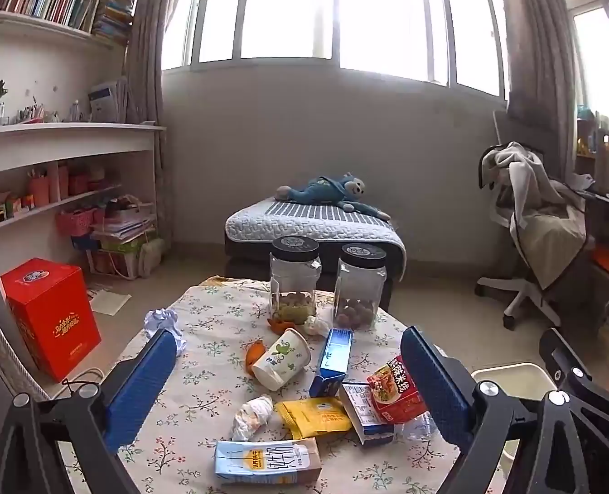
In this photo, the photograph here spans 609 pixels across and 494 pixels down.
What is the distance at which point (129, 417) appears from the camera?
6.5 cm

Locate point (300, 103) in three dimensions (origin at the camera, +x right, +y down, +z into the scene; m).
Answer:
(-0.014, -0.711, 1.259)

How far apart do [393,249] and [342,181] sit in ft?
1.541

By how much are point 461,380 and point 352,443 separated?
0.314m

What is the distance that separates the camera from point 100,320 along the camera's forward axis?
858 mm

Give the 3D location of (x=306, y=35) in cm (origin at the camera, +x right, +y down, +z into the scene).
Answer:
(2.9, -112.3, 117.1)

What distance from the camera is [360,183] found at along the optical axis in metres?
1.143

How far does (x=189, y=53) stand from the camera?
1.195 meters

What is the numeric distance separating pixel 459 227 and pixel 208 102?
152.6 cm

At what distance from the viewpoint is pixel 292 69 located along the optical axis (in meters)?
1.202

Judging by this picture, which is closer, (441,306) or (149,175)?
(441,306)

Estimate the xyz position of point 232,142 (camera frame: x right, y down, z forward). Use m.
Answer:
(-0.362, -0.540, 1.330)

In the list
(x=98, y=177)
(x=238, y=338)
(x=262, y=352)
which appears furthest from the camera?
(x=98, y=177)

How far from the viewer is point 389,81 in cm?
119.7

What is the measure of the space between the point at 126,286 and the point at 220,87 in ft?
3.629

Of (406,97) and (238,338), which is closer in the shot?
(238,338)

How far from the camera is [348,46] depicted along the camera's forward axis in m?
1.176

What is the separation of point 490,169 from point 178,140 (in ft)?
5.239

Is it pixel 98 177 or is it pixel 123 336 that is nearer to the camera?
pixel 123 336

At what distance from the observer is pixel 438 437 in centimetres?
30.0

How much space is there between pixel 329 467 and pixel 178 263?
4.496 ft

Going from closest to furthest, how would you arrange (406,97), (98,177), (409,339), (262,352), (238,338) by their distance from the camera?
(409,339) → (262,352) → (238,338) → (98,177) → (406,97)

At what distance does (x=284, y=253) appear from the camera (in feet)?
1.691
